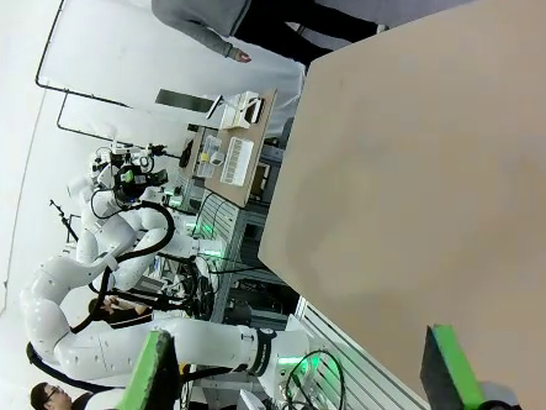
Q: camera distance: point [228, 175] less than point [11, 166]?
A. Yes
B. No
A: A
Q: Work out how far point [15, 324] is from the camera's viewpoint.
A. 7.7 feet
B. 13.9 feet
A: B
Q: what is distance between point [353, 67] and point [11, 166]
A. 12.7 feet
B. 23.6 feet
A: A
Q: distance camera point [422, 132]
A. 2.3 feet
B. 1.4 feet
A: A
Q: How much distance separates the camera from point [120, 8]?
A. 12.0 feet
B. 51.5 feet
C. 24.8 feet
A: A
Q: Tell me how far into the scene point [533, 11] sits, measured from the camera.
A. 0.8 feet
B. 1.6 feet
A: B
